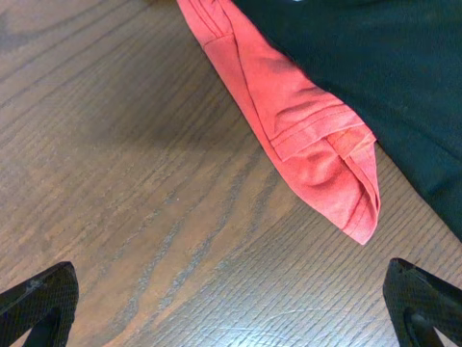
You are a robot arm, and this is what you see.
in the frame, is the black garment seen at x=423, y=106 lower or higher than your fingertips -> higher
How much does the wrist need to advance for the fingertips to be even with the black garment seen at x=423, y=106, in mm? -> 151 millimetres
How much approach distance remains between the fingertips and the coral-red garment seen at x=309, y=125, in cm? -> 14 centimetres
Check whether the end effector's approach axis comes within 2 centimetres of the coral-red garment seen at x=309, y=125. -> nope
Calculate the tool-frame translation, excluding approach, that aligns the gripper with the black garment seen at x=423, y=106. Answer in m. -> 0.14 metres to the right, 0.02 metres up
